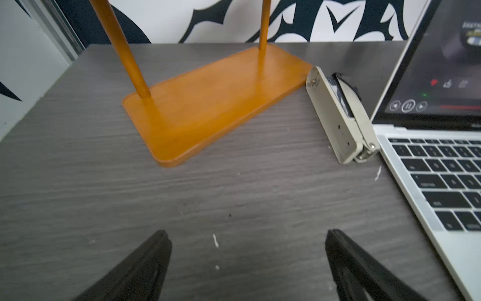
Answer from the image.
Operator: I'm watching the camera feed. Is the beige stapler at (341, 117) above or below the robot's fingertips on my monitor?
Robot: In the frame, the beige stapler at (341, 117) is above the robot's fingertips.
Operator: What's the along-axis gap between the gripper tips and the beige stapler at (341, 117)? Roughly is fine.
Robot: Close to 12 cm.
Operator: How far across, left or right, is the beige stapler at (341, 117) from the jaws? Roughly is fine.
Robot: 11 cm right, more or less.
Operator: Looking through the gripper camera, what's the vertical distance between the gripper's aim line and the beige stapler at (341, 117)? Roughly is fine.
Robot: Around 3 cm up, I think.
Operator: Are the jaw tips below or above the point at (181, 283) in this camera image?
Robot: The jaw tips appear above the point at (181, 283) in the camera image.
